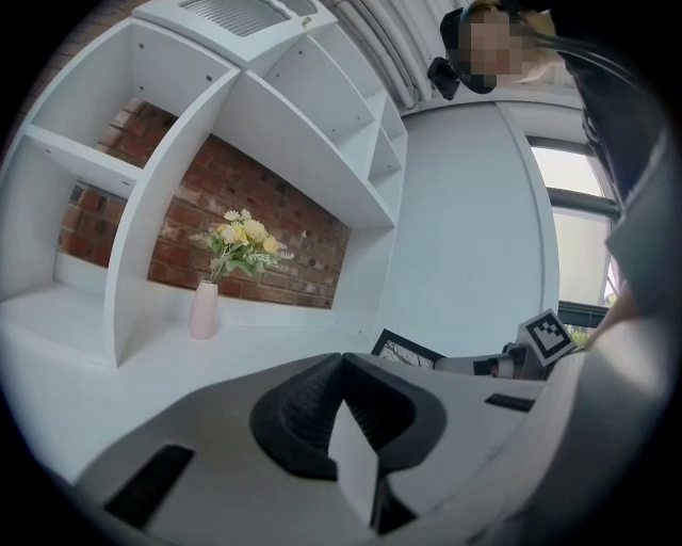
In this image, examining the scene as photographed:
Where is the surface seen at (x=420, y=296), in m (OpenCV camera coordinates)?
(0.426, 0.136, 0.792)

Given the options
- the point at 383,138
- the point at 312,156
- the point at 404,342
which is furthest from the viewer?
the point at 383,138

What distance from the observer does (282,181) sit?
22.00 inches

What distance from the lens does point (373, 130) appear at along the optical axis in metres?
0.462

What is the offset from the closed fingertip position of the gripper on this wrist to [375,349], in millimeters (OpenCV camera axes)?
(57, 88, 160)

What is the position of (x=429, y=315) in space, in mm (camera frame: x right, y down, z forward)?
(460, 224, 741)

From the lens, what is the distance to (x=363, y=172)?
43.7 centimetres

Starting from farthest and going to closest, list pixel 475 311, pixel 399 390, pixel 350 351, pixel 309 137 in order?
pixel 475 311, pixel 350 351, pixel 309 137, pixel 399 390

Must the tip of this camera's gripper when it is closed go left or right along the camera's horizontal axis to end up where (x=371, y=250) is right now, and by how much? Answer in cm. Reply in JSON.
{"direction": "right", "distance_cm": 13.2}

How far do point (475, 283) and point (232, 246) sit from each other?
962mm

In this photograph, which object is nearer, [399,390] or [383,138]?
[399,390]

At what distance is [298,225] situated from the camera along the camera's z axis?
65.1 centimetres

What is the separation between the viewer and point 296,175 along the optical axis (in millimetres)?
461

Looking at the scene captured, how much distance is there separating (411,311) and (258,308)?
0.728 metres

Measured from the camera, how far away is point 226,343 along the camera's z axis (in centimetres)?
29.4

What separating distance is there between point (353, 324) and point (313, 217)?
1.675 feet

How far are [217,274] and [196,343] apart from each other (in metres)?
0.152

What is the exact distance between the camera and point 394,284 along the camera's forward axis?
2.928 feet

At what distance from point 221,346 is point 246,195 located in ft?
1.510

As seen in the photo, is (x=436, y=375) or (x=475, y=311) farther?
(x=475, y=311)

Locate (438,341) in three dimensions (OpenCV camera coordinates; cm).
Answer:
(48.7, 34.9, 68.3)

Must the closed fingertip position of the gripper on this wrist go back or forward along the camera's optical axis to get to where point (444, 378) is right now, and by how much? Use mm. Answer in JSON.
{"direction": "back", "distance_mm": 46}

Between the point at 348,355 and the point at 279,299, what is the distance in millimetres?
586

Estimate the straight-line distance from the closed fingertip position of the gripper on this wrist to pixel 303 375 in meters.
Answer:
0.045

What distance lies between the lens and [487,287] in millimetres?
609

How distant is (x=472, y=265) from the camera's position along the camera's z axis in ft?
2.201

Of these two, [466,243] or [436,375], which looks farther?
[466,243]
